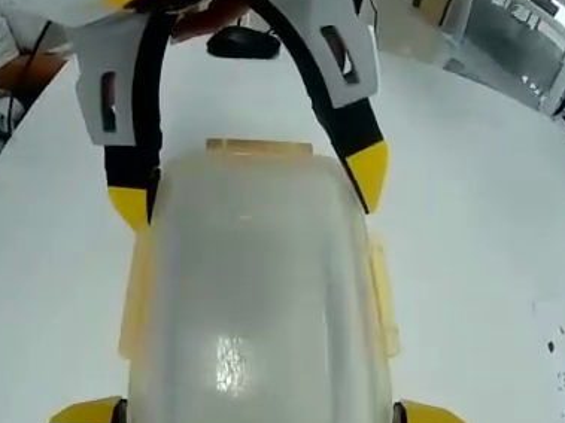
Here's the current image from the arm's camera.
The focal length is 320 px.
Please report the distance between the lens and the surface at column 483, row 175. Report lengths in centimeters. approximately 32.2 centimeters
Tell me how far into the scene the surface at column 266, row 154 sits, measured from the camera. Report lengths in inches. approximately 6.5 inches
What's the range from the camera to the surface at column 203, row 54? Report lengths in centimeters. approximately 39.5 centimeters
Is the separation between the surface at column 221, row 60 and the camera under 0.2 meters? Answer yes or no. no
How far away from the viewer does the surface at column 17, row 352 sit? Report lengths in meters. approximately 0.146 meters
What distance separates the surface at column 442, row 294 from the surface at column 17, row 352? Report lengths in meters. approximately 0.324 meters
